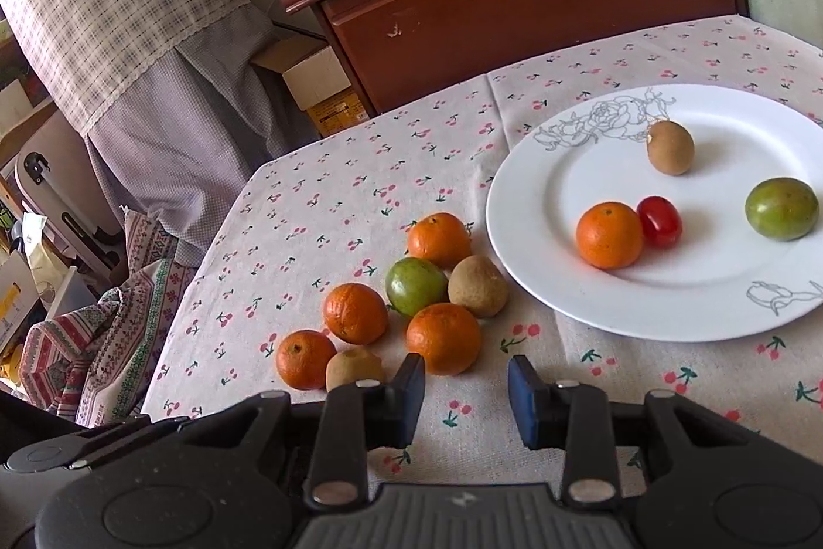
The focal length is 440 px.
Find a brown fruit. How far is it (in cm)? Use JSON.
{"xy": [476, 284], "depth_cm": 18.8}
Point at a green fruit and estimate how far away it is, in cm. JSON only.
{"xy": [782, 210], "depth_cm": 14.5}
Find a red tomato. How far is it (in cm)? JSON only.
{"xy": [662, 223], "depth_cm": 17.3}
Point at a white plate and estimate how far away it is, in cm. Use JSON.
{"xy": [727, 281], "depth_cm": 15.4}
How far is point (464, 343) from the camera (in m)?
0.174
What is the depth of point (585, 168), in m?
0.243
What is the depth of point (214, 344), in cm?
26.5
